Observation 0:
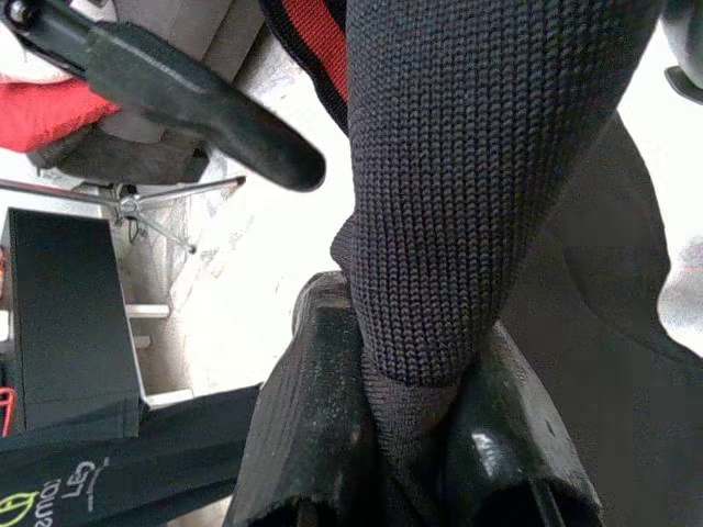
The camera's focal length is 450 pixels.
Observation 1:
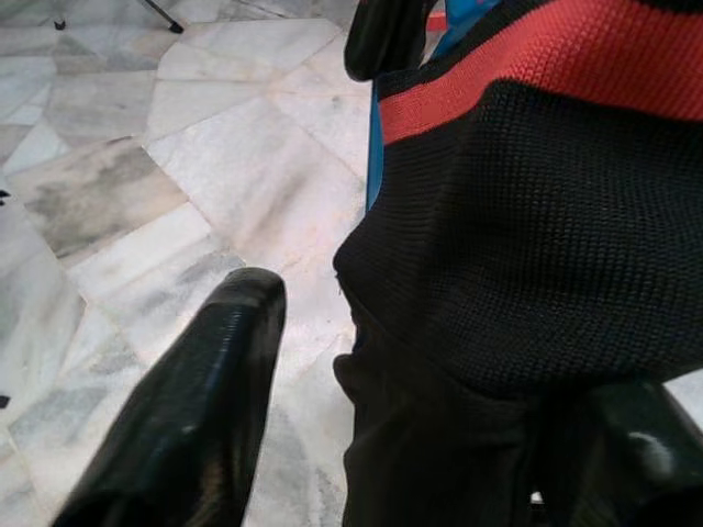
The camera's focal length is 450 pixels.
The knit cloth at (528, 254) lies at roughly 6.9 centimeters from the camera.
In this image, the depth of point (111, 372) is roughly 85.5 centimeters.
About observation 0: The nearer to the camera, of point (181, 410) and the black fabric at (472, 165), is the black fabric at (472, 165).
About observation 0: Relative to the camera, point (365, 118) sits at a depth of 5.7 centimeters.
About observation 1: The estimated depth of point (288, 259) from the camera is 91.0 centimeters.
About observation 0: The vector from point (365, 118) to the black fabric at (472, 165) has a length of 1.5 centimeters.
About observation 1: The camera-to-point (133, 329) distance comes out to 88.5 centimeters.
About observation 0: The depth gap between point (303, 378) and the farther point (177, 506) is 92.6 centimeters.
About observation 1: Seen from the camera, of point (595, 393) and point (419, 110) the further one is point (419, 110).
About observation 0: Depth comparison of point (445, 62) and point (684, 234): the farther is point (684, 234).
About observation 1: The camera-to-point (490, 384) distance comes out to 7.0 centimeters.
